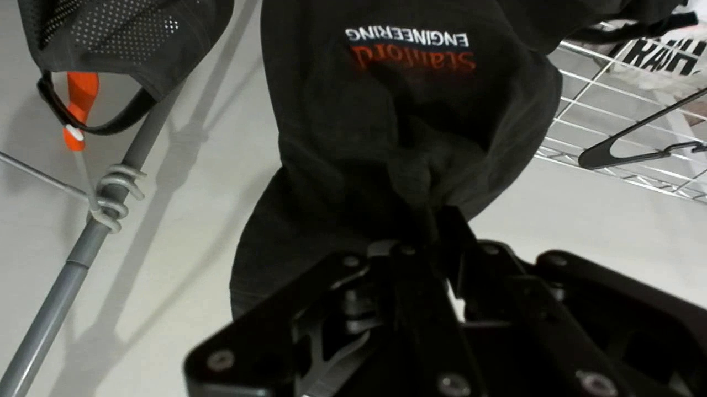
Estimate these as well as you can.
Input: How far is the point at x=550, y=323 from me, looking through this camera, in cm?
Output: 8.8 cm
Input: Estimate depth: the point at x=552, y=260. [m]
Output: 0.120 m
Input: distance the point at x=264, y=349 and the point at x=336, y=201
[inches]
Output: 3.7 in
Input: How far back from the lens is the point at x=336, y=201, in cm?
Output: 17.6 cm
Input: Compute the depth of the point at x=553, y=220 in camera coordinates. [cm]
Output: 81.7 cm
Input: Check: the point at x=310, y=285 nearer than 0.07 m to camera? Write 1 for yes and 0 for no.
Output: 0
